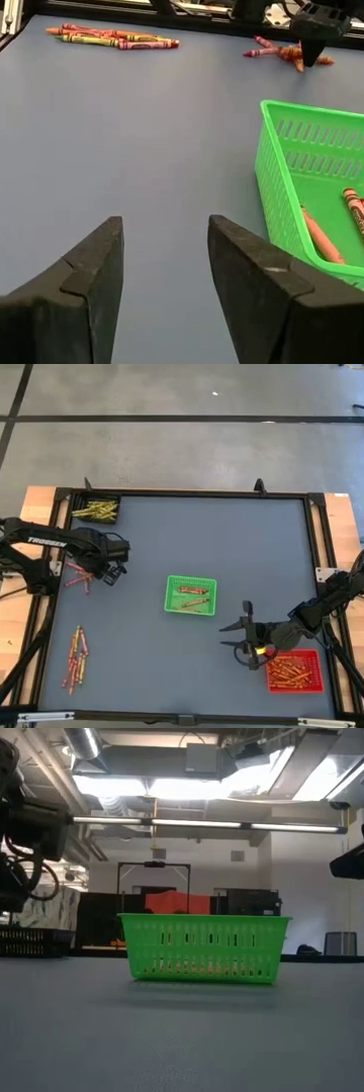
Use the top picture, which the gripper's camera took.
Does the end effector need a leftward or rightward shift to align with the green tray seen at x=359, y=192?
My answer: right.
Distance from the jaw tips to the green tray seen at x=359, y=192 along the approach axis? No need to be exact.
Around 14 cm to go.
